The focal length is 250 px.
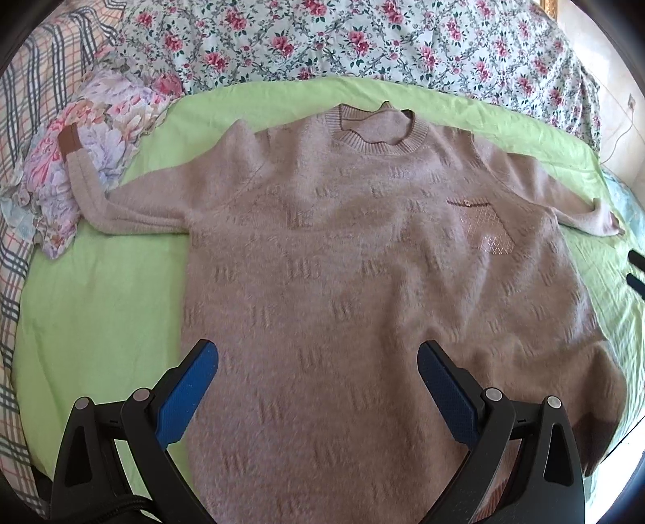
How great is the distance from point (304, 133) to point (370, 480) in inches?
15.48

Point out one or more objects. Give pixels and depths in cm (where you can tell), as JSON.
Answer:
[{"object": "plaid blanket", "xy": [24, 121]}, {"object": "green sheet", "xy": [92, 323]}, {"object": "fuzzy beige sweater", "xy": [342, 262], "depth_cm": 22.8}, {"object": "pastel floral cloth", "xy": [100, 133]}, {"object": "rose-print quilt", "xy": [363, 40]}]

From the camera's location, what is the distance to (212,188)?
11.03 inches

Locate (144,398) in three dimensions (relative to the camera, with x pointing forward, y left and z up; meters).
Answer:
(0.061, 0.058, -0.043)

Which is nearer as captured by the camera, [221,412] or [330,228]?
[221,412]

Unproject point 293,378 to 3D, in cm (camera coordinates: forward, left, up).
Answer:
(17.7, 1.8, -8.2)

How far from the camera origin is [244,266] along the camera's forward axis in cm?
22.2

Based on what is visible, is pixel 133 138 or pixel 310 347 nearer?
pixel 310 347

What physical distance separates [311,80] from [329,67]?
1.94 inches

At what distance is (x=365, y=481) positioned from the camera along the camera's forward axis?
0.127 meters

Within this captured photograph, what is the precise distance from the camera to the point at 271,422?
0.158 metres

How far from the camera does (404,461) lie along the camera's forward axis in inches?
5.29

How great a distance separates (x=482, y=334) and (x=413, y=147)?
294 millimetres

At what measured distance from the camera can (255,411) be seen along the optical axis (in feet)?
0.529

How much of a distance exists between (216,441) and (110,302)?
0.194m

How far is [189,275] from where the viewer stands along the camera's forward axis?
0.722 ft

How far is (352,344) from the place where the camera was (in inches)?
7.54

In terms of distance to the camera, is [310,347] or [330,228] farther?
[330,228]
